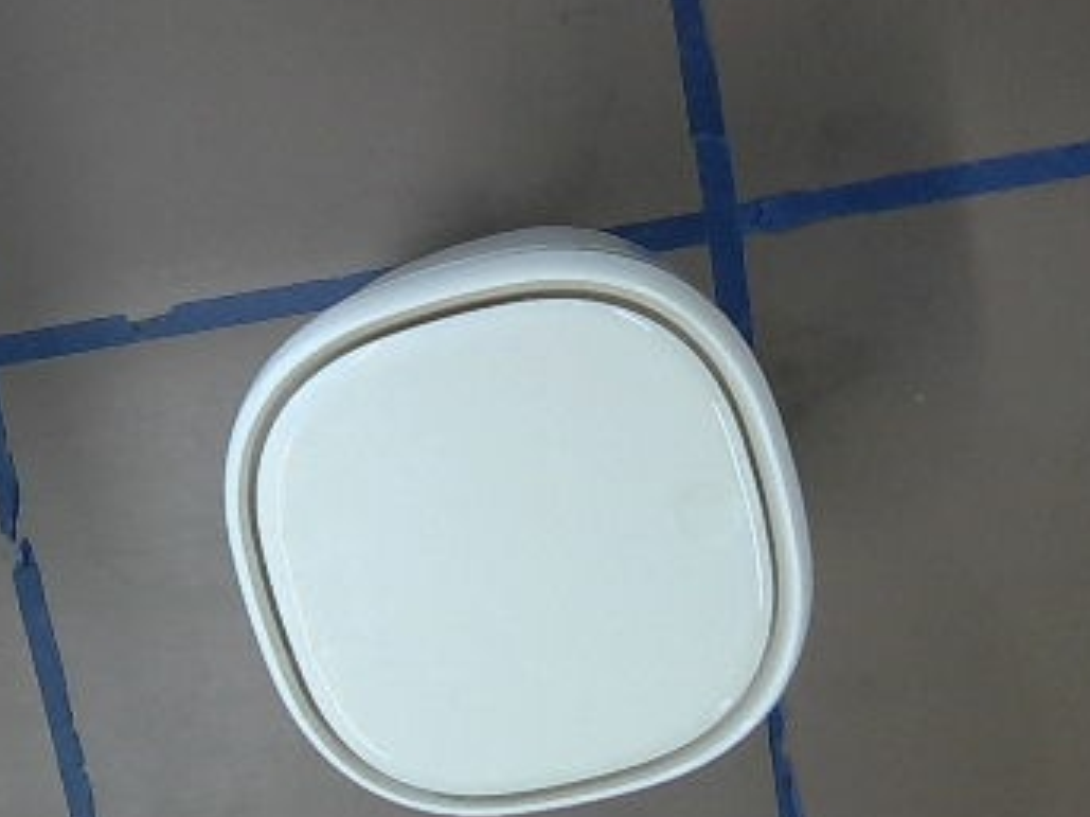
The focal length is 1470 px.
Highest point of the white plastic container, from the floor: 13.5 cm
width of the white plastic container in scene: 12.8 cm
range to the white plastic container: 33.8 cm
